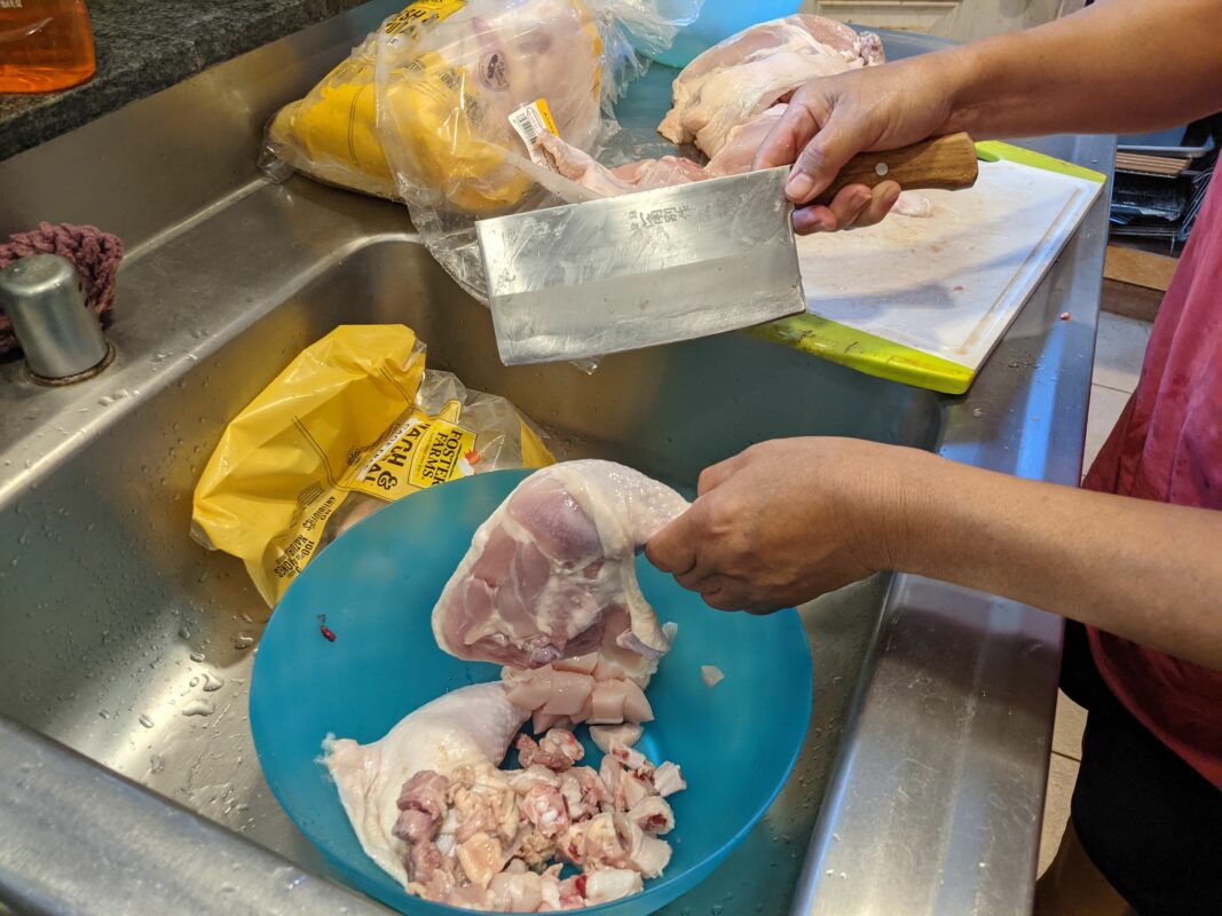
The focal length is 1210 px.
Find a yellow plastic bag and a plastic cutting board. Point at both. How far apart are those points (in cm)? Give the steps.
Yellow plastic bag: pixel (345, 450), depth ≈ 79.0 cm
Plastic cutting board: pixel (938, 273), depth ≈ 80.9 cm
Gap across the image ≈ 41.0 cm
Depth gap = 80.9 - 79.0 = 1.9 cm
Straight-line distance = √(gap across the image² + depth gap²) = √(41.0² + 1.9²) = 41.0 cm
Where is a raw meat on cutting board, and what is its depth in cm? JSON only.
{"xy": [732, 107], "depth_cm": 91.0}
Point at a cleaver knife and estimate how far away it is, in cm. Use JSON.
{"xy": [670, 258], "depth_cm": 72.6}
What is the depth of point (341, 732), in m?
0.667
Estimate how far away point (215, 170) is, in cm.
83.1
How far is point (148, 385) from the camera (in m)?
0.698
